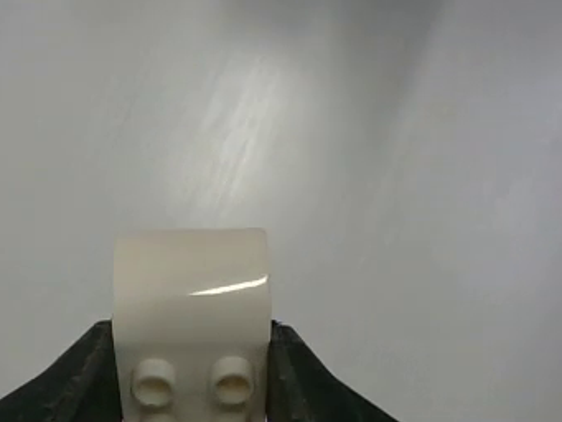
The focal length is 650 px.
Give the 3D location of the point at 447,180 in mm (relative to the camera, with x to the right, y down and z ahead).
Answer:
(89, -16, 361)

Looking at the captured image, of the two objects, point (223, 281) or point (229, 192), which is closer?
point (223, 281)

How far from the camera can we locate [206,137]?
0.351 m

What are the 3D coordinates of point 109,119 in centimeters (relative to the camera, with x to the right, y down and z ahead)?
(-9.3, -4.9, 34.7)

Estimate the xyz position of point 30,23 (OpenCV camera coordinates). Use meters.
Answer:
(-0.136, -0.101, 0.347)

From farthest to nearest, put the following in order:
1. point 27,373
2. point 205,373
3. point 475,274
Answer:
point 475,274, point 27,373, point 205,373

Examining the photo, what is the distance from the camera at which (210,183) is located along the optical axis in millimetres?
348

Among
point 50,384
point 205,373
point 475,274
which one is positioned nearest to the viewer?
point 50,384

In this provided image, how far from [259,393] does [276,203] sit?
22.2cm

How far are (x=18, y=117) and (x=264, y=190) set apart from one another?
138mm

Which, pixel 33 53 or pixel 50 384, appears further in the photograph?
pixel 33 53

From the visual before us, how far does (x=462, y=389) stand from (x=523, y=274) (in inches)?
2.78

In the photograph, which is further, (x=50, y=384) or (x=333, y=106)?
(x=333, y=106)

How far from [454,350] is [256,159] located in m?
0.148

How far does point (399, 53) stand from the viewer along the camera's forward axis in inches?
14.35

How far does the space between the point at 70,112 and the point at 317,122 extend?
134 mm

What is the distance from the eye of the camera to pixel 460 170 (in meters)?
0.362

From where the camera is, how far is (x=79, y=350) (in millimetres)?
121

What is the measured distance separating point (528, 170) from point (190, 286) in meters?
0.284

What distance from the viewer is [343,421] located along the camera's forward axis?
88 mm

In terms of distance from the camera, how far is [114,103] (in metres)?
0.348

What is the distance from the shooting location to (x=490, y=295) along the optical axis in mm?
357

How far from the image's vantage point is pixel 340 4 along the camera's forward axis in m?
0.364
